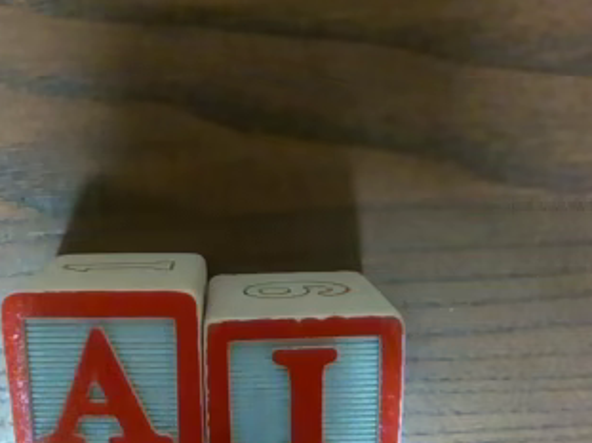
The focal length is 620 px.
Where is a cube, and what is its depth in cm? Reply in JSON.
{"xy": [101, 322], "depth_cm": 9.1}
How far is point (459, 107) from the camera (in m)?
0.11
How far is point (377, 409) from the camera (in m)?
0.09
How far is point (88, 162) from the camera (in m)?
0.12
